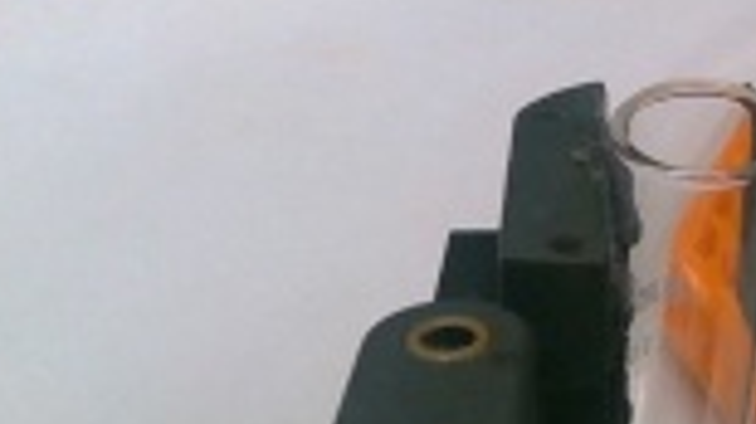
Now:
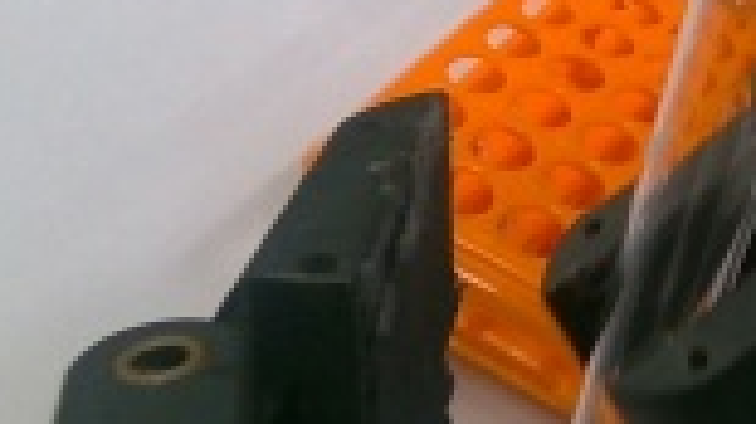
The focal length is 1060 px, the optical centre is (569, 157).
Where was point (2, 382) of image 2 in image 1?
out of view
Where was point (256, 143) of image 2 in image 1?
hidden
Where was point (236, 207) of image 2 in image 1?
hidden
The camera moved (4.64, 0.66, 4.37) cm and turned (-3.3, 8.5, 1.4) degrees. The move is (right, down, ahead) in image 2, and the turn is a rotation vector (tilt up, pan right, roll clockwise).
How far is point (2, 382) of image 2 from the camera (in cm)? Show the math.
Match in image 1: out of view, so can't triangulate
Depth by eye ≈ 25.9 cm
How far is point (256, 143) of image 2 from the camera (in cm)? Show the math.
Match in image 1: hidden, so can't triangulate
Depth by eye ≈ 33.9 cm
